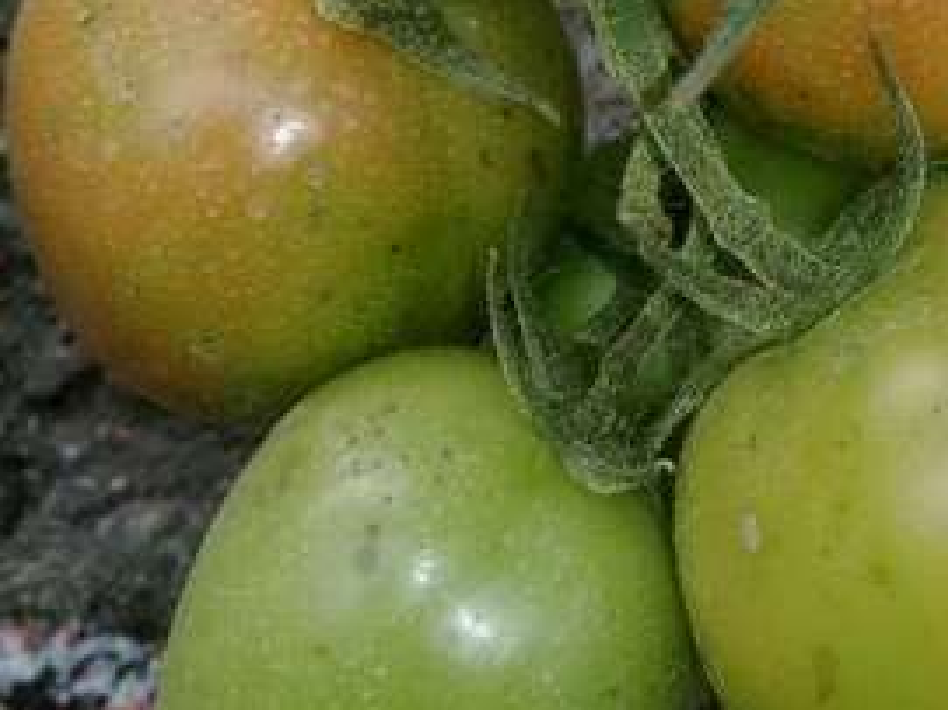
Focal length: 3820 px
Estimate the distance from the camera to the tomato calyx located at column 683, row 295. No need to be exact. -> 16 inches
